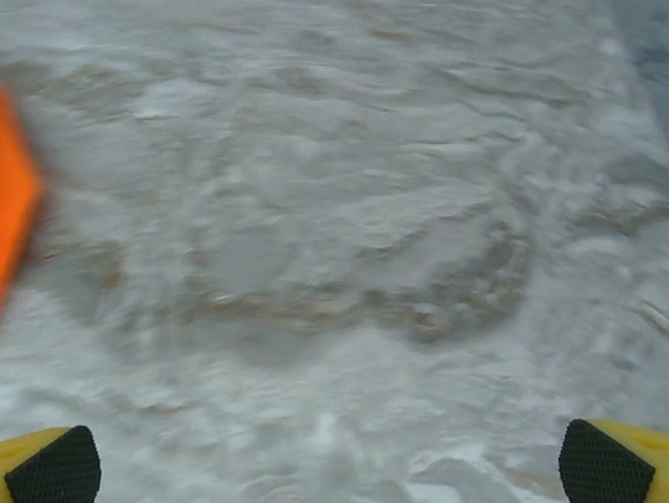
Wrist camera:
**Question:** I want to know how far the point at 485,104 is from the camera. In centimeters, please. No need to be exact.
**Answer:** 36 cm

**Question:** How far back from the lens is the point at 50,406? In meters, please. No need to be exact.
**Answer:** 0.24 m

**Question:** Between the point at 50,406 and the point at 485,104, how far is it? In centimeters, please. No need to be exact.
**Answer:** 34 cm

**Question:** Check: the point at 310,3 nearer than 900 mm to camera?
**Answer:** yes

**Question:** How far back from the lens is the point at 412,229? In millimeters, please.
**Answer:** 310 mm

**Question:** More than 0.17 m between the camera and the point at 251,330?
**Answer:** yes

